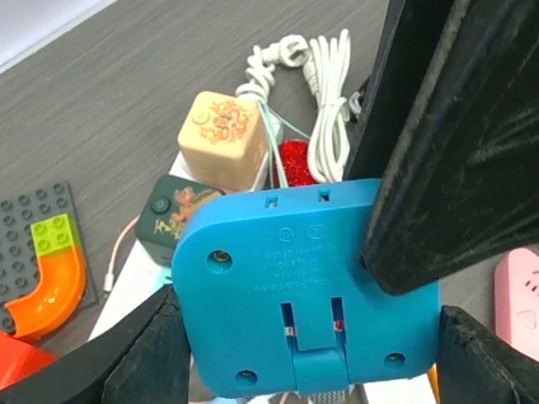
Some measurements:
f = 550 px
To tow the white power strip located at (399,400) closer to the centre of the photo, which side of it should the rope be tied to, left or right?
Left.
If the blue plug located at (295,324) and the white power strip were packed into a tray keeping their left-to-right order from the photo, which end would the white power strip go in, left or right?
Right.
